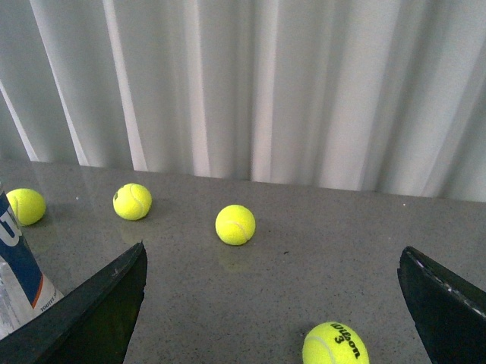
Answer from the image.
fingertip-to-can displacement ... Left: 20.3 cm, down: 15.1 cm, forward: 10.9 cm
